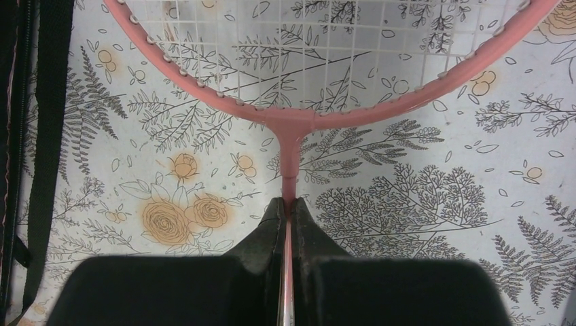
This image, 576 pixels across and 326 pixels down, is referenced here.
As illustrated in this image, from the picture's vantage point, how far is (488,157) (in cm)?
17.1

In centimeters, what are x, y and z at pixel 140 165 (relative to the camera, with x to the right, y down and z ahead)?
(-10.9, -0.1, 21.2)

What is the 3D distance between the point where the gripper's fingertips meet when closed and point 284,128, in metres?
0.047

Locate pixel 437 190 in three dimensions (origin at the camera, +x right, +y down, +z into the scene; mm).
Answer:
(92, 15, 184)

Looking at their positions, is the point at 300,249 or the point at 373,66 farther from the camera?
the point at 373,66

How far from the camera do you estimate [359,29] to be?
0.154m

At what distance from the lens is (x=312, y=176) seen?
194mm

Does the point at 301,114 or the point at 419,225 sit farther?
the point at 419,225

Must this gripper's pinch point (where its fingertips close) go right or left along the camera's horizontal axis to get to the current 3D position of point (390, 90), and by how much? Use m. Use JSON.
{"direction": "right", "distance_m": 0.057}

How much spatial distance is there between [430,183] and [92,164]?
0.239 meters

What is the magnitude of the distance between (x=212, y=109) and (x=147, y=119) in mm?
48

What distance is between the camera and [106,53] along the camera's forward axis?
18.2cm

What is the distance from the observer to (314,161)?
18.9 cm

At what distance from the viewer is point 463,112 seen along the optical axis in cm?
16.3

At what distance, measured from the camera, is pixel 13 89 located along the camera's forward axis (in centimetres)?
19.8

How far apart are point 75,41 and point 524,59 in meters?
0.257

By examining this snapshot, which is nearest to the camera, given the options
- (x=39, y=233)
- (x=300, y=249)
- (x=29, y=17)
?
(x=300, y=249)

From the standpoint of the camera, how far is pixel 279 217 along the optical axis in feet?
0.366

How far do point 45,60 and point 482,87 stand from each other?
267 millimetres

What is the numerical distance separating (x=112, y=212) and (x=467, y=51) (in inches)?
10.55

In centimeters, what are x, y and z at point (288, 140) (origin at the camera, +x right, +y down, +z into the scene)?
(-0.1, -1.1, 11.8)

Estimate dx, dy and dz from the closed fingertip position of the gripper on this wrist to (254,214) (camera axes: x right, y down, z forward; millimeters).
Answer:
(-26, 17, 64)

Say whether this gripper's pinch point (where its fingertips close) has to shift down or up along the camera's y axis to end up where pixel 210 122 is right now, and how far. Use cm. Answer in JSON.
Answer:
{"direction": "up", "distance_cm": 4.7}

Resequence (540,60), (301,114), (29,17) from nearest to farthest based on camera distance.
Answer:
(301,114)
(540,60)
(29,17)

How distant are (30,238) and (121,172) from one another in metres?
0.132

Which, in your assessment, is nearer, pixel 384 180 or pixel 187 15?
pixel 187 15

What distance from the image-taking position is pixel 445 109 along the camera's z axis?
0.537ft
